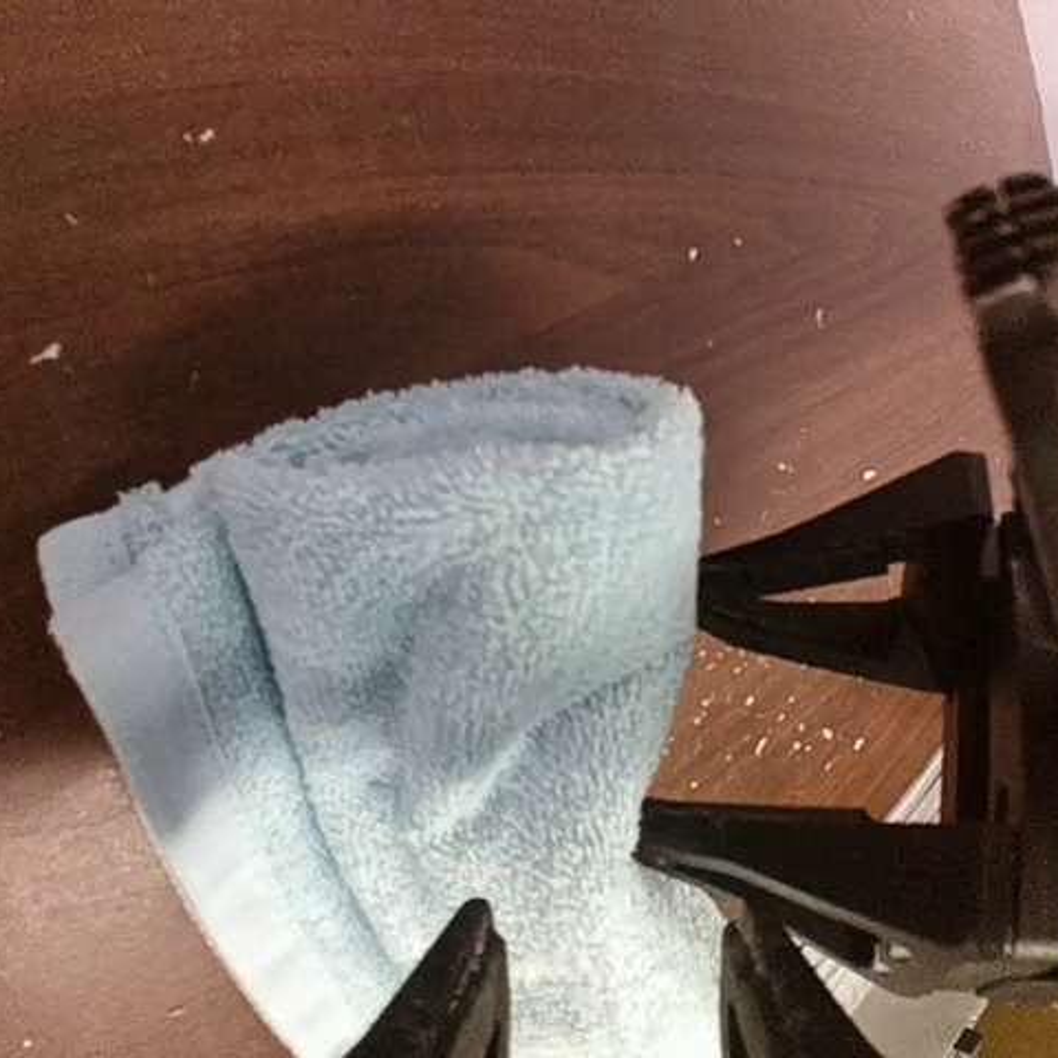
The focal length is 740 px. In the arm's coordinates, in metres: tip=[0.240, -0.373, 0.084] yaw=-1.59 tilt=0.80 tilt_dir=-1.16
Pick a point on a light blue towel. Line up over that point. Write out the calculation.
Light blue towel: pixel (380, 655)
Spot straight below the gripper: (498, 859)
Gap right in the image ≈ -0.015 m
Gap up in the image ≈ 0.036 m
Image right, in the arm's axes = (cos(yaw), sin(yaw)) = (cos(-1.59), sin(-1.59)) = (-0.019, -1.000)
Image up, in the arm's axes = (-sin(yaw), cos(yaw)) = (1.000, -0.019)
Move = gap right · image right + gap up · image up = -0.015 · (-0.019, -1.000) + 0.036 · (1.000, -0.019) = (0.036, 0.014) m
New position = tip + move = (0.240, -0.373) + (0.036, 0.014) = (0.276, -0.359) m
Length of the move = √(0.036² + 0.014²) = 0.039 m
Lined up before moving (within 0.02 m)? 0.039 ≥ 0.02, so no
